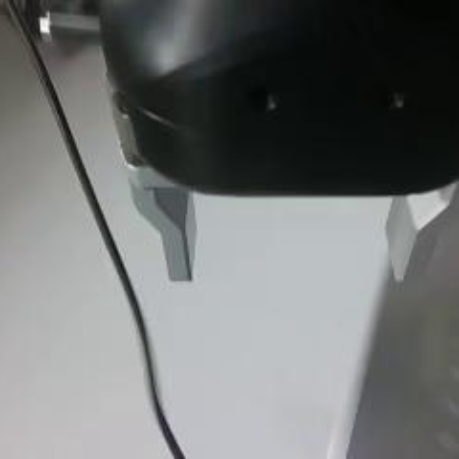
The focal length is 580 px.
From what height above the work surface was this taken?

around 29.0 cm

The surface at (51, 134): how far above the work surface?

around 0.0 cm

